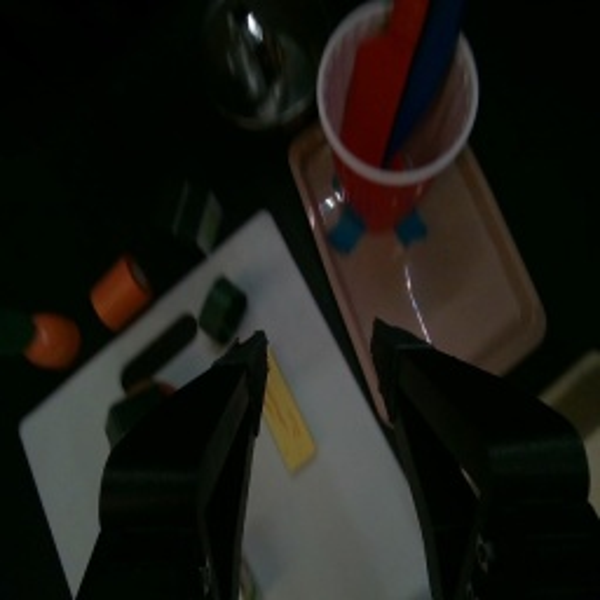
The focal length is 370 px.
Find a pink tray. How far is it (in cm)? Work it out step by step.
Location: (465, 289)
Endpoints: (331, 280), (500, 217)
Size in the image = √((500 - 331)² + (280 - 217)²) = 180 px
Real size ≈ 15.0 cm
Distance = focal length · real size / size in the image = 370 · 15.0 / 180 = 30.8 cm
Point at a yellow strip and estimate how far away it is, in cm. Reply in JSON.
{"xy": [294, 441], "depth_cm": 29.8}
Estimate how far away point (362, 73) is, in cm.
26.8
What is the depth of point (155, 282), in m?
0.352
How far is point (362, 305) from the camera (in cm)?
32.0
